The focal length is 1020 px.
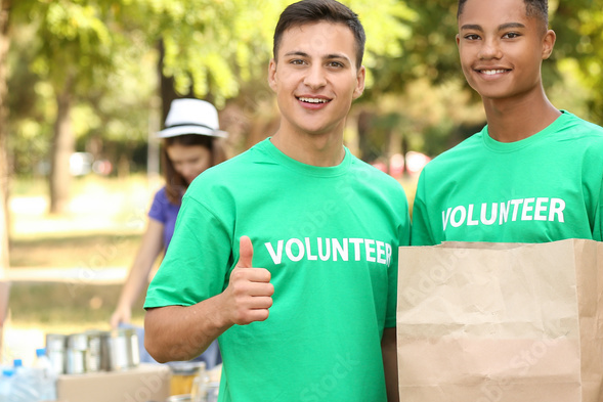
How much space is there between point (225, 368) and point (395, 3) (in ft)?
26.2

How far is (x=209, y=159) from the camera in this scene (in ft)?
16.3

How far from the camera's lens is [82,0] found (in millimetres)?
8066

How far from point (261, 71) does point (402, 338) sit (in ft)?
38.9

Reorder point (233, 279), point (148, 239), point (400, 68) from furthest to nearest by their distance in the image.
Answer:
point (400, 68) → point (148, 239) → point (233, 279)

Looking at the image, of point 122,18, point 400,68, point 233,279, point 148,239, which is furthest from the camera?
point 400,68

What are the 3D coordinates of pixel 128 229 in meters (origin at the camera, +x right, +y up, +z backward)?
(-4.29, -0.71, -24.97)

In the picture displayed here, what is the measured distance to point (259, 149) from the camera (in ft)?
7.76

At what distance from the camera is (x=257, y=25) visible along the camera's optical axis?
8285 mm

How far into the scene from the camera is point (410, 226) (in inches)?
99.5

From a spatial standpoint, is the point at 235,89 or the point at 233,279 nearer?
the point at 233,279

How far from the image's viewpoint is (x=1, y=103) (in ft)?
29.9

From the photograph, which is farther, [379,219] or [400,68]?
[400,68]

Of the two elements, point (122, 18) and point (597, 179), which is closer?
point (597, 179)

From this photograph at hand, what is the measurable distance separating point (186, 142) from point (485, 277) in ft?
9.78

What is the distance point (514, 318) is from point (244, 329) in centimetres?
58

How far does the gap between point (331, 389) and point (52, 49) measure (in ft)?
28.5

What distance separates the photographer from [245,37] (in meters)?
8.34

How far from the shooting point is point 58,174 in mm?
30618

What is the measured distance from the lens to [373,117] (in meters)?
40.7

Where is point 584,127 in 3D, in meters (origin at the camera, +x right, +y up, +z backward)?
(0.64, 0.17, -2.38)

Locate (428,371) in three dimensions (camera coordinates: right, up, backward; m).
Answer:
(0.26, -0.35, -2.10)

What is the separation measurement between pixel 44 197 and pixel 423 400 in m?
45.2
